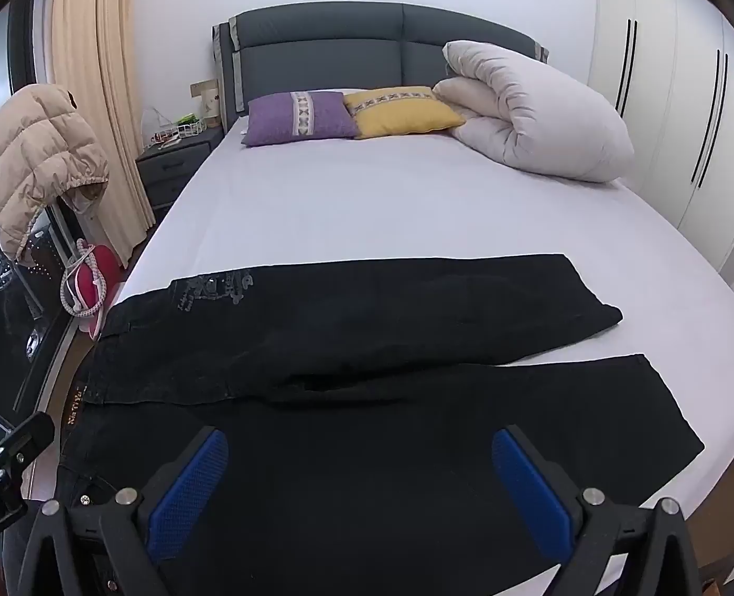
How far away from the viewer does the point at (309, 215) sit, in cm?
55.2 centimetres from the camera.

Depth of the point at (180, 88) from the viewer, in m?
Depth: 1.482 metres.

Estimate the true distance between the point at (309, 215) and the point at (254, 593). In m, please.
Just about 0.539 metres.

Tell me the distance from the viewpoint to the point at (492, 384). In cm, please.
29.6 centimetres from the camera.

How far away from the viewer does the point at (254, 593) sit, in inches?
I'd estimate 5.7 inches.

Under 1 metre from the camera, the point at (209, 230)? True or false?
True.

